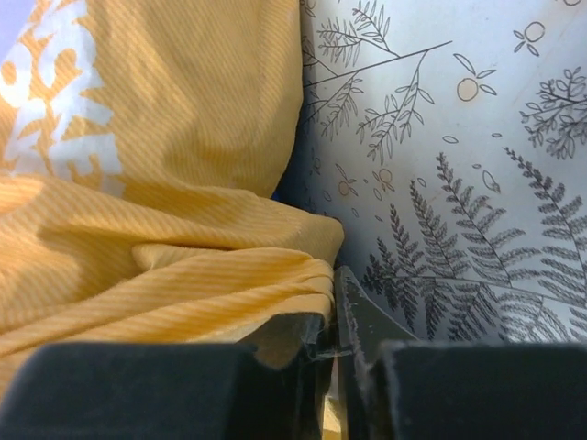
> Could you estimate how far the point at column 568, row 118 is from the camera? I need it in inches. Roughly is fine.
~4 inches
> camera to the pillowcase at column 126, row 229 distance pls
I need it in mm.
~139 millimetres
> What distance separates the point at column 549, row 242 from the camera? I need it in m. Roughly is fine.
~0.12 metres
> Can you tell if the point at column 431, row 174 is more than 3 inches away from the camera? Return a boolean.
true
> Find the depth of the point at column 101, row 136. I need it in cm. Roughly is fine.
~15 centimetres
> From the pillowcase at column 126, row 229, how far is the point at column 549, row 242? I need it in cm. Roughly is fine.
~14 centimetres
